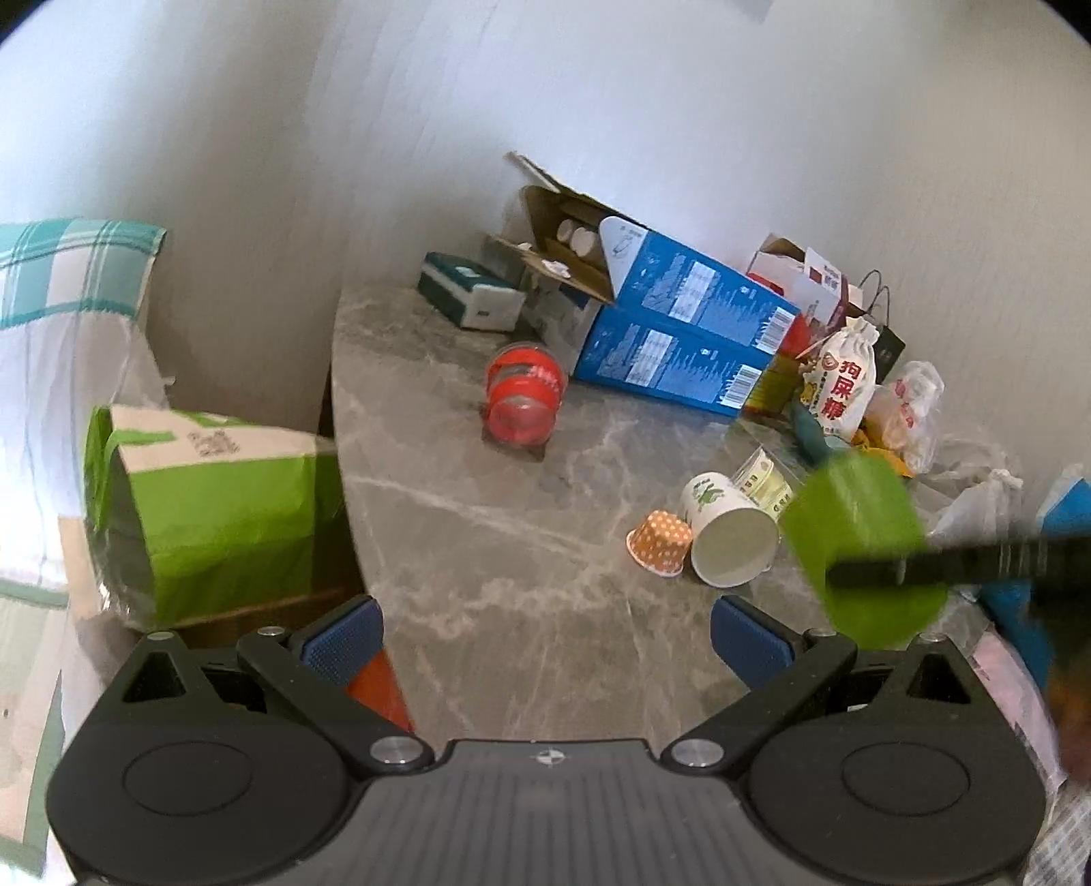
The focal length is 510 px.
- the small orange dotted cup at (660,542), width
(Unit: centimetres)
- around 4.3 cm
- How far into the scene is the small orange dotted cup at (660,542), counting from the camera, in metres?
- around 0.355 m
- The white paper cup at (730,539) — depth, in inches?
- around 14.2 in
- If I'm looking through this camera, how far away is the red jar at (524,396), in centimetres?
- around 40.4 cm
